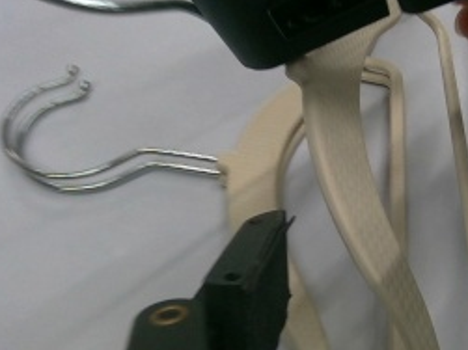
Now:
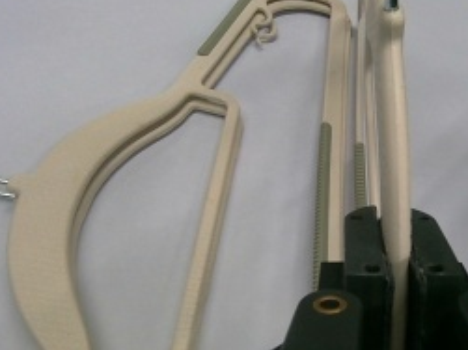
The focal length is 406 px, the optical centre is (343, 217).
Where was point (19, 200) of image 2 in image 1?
[228, 175]
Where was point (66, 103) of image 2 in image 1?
[246, 80]
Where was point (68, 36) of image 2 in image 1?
hidden
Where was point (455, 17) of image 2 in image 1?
out of view
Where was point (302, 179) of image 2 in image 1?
out of view
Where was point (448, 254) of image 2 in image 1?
on the gripper
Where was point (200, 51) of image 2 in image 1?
hidden
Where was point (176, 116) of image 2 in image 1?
hidden
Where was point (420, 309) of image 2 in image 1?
on the gripper
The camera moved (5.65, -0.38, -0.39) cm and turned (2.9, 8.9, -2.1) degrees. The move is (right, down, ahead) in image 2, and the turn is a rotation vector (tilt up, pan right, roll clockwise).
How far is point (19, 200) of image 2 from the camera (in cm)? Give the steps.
Match in image 1: (228, 175)
Lens distortion: small
With the camera's turn undone = (228, 175) rotated by (-2.9, -8.9, 2.1) degrees = (158, 188)
Parallax in x = 158 - 19 = 139 px
Pixels from centre = 158 - 343 = -185 px
Depth = (focal length * move right - pixels from centre * move ahead) / parallax = (406 * 5.65 - (-185) * (-0.39)) / 139 = (2293.9 - 72.15) / 139 = 2221.75 / 139 = 16.0 cm
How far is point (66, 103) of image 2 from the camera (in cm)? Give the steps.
Match in image 1: (246, 80)
Lens distortion: small
With the camera's turn undone = (246, 80) rotated by (-2.9, -8.9, 2.1) degrees = (183, 92)
Parallax in x = 183 - 66 = 117 px
Pixels from centre = 183 - 343 = -160 px
Depth = (focal length * move right - pixels from centre * move ahead) / parallax = (406 * 5.65 - (-160) * (-0.39)) / 117 = (2293.9 - 62.4) / 117 = 2231.5 / 117 = 19.1 cm
